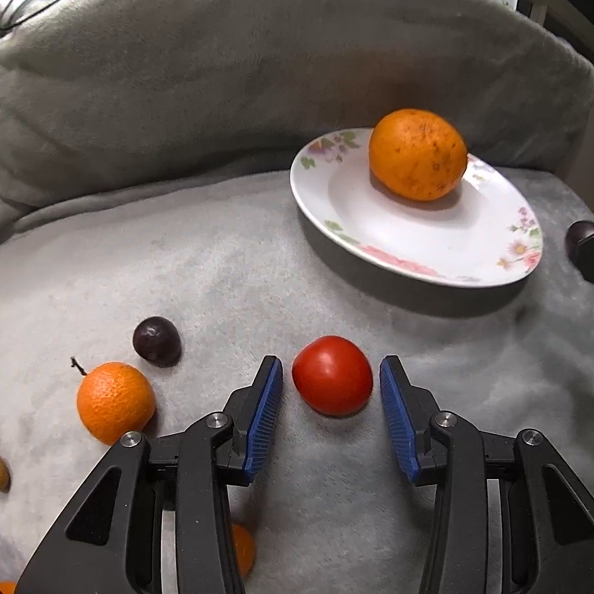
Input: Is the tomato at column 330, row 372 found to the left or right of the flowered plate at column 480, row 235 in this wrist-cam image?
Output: left
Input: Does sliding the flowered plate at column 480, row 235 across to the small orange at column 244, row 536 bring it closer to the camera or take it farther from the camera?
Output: closer
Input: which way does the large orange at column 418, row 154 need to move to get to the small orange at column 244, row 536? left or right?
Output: left
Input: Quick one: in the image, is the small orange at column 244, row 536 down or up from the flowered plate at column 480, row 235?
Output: down
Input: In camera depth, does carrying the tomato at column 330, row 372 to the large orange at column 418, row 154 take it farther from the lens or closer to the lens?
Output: farther
